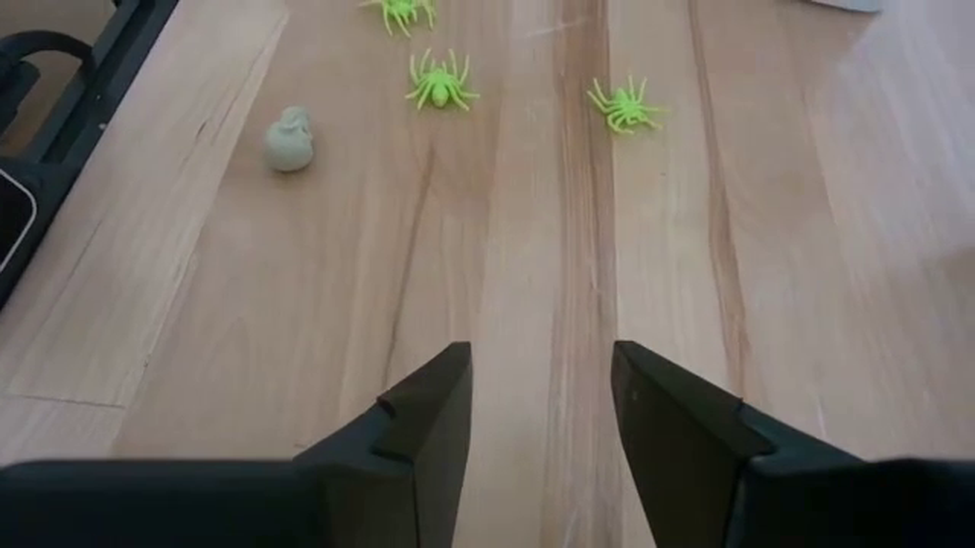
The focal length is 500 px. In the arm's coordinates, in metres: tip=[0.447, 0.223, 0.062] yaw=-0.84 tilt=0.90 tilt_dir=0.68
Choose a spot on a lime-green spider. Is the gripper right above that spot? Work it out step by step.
Lime-green spider: pixel (625, 108)
Going straight down, the gripper lands at: (511, 423)
Gap right in the picture ≈ 0.049 m
Gap up in the picture ≈ 0.128 m
Picture right, in the arm's axes = (cos(yaw), sin(yaw)) = (cos(-0.84), sin(-0.84)) = (0.667, -0.745)
Picture up, in the arm's axes = (-sin(yaw), cos(yaw)) = (0.745, 0.667)
Move = gap right × picture right + gap up × picture up = 0.049 × (0.667, -0.745) + 0.128 × (0.745, 0.667) = (0.128, 0.049) m
Target = tip + move = (0.447, 0.223) + (0.128, 0.049) = (0.575, 0.272) m
Length of the move = √(0.128² + 0.049²) = 0.137 m
Lined up (within 0.02 m)? 0.137 ≥ 0.02, so no
